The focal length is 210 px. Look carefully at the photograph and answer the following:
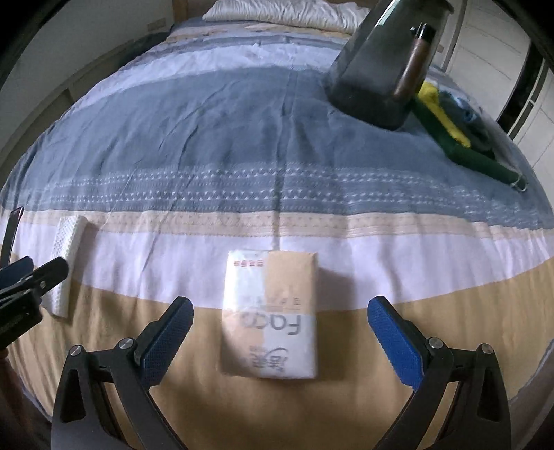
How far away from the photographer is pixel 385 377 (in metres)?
0.13

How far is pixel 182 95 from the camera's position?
286 mm

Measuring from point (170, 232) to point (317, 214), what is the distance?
0.429 feet

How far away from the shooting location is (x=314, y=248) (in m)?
0.17

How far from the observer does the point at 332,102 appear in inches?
10.57

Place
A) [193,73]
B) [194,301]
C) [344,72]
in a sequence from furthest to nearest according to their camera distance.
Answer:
[193,73] → [344,72] → [194,301]

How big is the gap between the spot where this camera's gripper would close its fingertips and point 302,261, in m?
0.03

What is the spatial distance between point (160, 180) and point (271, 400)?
226mm

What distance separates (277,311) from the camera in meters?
0.12

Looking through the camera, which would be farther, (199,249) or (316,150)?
(316,150)

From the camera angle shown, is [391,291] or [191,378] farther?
[391,291]

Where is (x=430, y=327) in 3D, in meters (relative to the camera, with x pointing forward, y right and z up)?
(0.146, 0.132, -0.081)

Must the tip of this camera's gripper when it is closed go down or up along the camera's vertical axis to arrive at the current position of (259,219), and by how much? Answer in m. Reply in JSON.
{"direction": "up", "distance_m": 0.051}

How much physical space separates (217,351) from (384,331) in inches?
4.46

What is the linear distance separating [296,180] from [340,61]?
23.2cm

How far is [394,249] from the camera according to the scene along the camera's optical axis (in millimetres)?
178

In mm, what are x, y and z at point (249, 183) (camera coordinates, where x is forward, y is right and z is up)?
(198, -31, 51)

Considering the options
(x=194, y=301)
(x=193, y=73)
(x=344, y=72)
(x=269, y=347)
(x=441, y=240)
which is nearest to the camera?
(x=269, y=347)

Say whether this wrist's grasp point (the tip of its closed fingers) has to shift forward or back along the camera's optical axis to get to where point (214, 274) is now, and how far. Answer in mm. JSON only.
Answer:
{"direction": "forward", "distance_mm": 31}

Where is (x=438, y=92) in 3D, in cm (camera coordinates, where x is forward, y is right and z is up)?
(26.9, 31.5, 29.1)

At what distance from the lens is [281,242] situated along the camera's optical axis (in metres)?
0.17

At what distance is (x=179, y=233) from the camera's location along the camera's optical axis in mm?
172

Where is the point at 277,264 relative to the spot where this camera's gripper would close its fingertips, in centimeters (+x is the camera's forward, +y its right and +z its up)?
(0.3, -0.4, 2.0)

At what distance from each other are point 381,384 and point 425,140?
13.48 inches

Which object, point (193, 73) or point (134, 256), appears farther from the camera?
point (193, 73)

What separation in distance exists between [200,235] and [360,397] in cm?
18.6

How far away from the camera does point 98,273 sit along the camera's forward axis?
149mm
